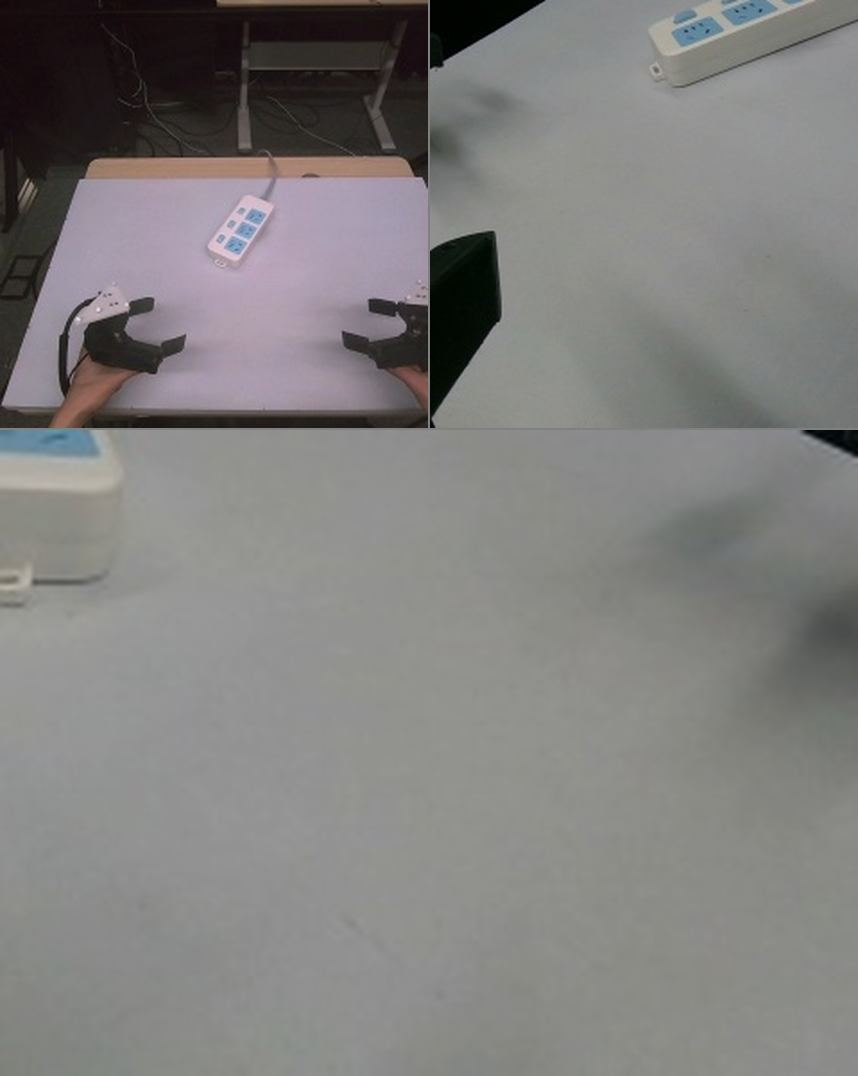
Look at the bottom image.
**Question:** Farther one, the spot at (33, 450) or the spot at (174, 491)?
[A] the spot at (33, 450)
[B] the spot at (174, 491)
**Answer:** [B]

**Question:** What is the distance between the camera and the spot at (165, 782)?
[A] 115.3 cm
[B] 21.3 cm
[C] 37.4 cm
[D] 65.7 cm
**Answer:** [B]

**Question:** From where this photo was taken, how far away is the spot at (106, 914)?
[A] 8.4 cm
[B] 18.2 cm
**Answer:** [B]

